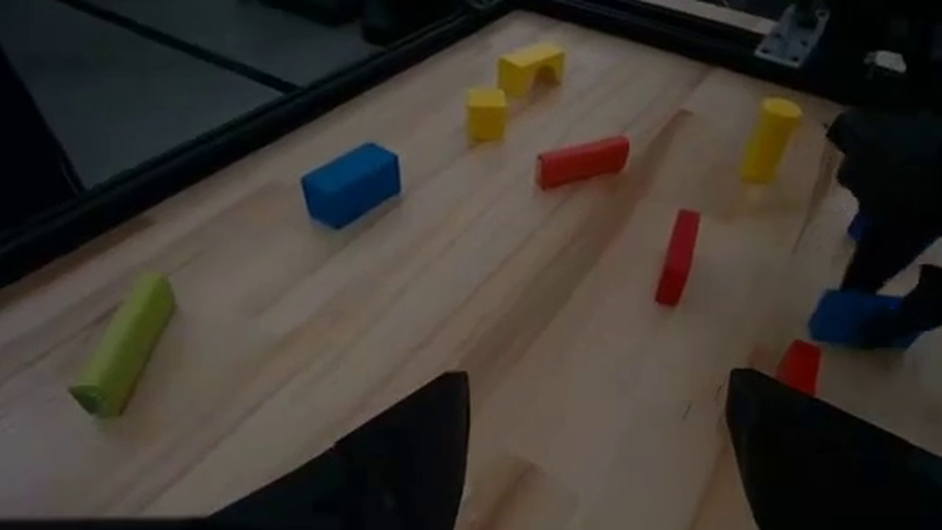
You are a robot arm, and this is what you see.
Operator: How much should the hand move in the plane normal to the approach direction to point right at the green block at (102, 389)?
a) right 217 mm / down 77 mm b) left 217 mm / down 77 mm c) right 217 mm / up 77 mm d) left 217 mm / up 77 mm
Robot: b) left 217 mm / down 77 mm
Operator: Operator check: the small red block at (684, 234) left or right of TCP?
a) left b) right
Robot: b) right
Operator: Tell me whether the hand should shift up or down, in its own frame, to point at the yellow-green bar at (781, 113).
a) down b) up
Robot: b) up
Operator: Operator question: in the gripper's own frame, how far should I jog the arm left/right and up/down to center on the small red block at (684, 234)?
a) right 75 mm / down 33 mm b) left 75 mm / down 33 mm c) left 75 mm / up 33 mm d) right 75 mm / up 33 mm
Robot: a) right 75 mm / down 33 mm
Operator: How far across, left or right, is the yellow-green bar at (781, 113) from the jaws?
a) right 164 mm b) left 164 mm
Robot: a) right 164 mm
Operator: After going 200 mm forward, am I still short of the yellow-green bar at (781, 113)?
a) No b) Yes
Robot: b) Yes
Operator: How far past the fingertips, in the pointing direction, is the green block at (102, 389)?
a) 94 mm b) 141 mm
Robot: b) 141 mm
